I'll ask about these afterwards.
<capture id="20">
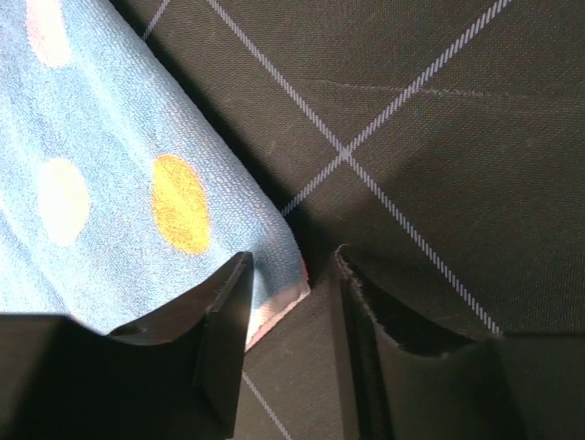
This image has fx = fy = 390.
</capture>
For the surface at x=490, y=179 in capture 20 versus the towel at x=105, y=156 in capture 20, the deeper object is the towel at x=105, y=156 in capture 20.
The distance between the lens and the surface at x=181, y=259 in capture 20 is 18.3 centimetres.
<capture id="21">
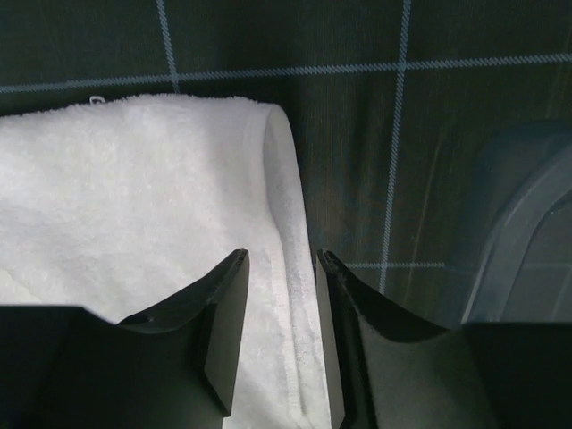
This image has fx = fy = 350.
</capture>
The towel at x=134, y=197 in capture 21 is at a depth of 18.3 centimetres.
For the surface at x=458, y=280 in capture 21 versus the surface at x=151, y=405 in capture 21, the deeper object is the surface at x=458, y=280 in capture 21.
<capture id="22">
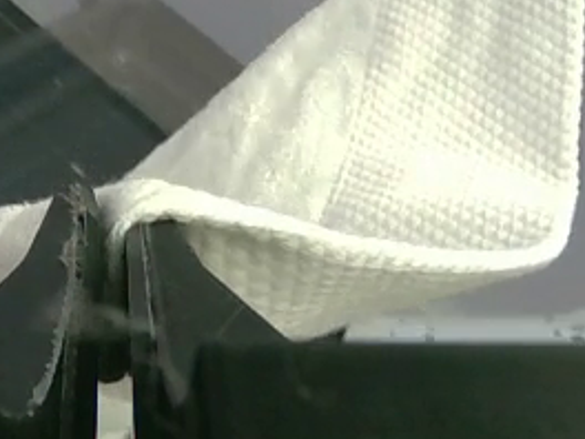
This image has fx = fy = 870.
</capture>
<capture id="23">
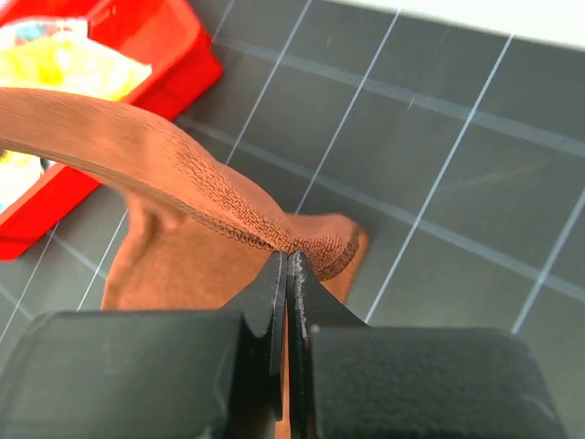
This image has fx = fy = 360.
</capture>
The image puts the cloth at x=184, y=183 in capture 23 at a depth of 16.8 centimetres.
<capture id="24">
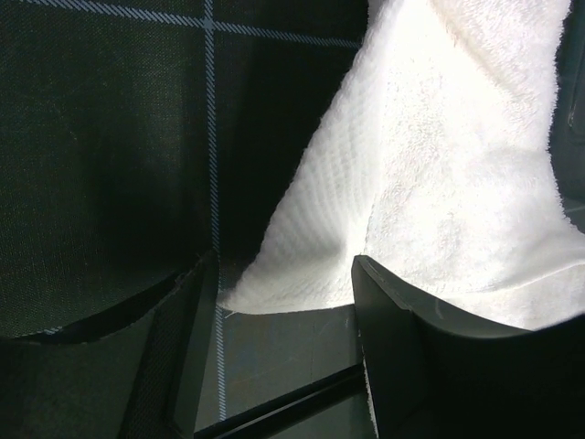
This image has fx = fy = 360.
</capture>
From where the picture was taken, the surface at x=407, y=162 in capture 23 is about 33.2 centimetres away.
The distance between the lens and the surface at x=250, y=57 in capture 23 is 41.9 centimetres.
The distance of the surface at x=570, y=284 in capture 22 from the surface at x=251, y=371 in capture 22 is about 100.9 centimetres.
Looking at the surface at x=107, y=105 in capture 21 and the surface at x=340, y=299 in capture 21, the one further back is the surface at x=107, y=105 in capture 21.
